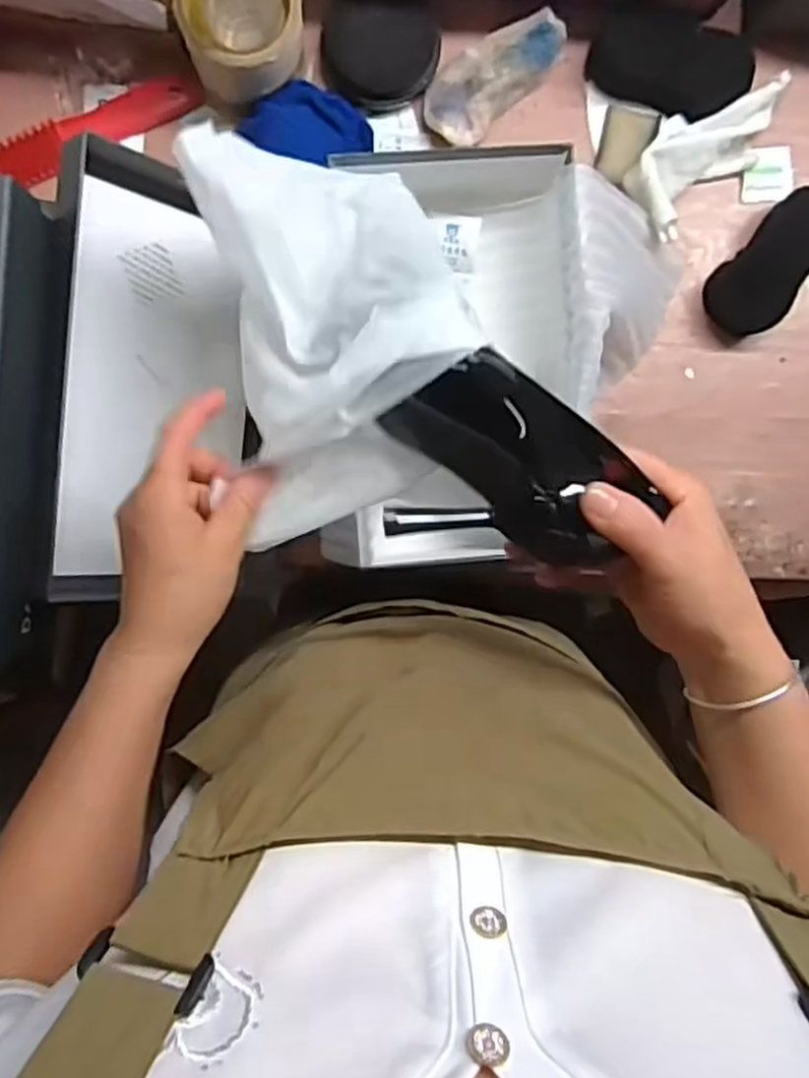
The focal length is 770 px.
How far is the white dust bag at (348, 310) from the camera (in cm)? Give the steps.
Edges: (201, 123), (279, 544)
Real size ≈ 23.4 cm
Apparent size = √((279 - 201)² + (544 - 123)²) = 428 px
Distance from the camera = focal length × real size / apparent size = 770 × 23.4 / 428 = 42.1 cm
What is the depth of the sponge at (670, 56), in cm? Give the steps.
Edges: (593, 36), (749, 90)
Real size ≈ 13.3 cm
Apparent size = √((749 - 593)² + (90 - 36)²) = 165 px
Distance from the camera = focal length × real size / apparent size = 770 × 13.3 / 165 = 62.1 cm
